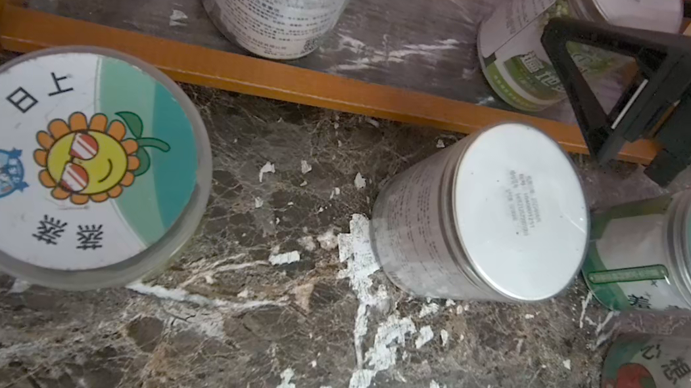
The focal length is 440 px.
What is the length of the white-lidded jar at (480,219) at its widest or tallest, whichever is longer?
4.8in.

